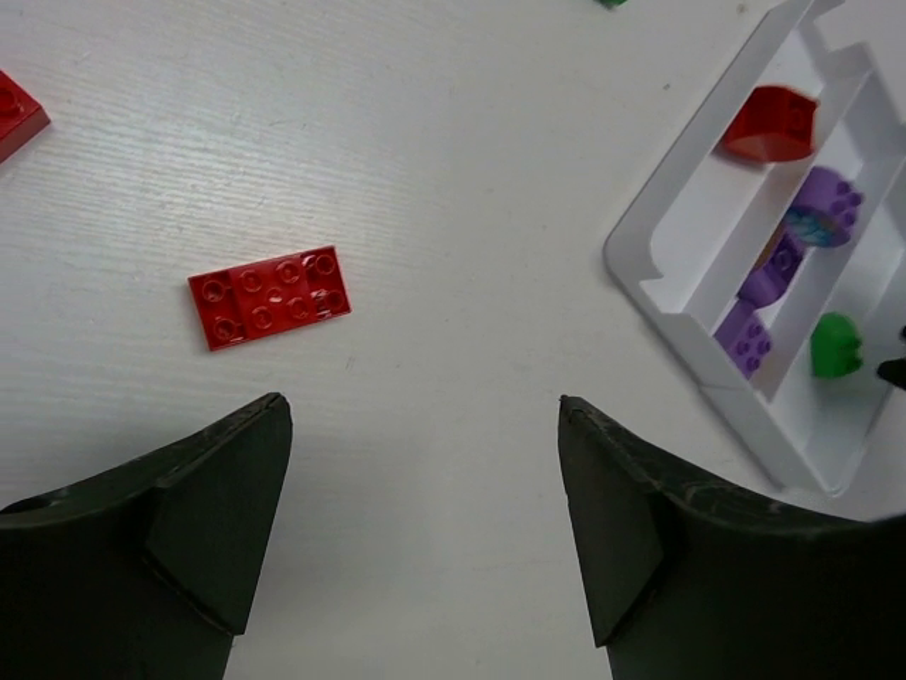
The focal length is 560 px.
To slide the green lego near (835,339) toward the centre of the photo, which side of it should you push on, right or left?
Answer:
right
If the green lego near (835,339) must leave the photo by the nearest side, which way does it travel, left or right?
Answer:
right
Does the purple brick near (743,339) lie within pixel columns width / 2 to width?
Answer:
yes
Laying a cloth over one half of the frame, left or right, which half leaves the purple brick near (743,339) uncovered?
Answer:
left
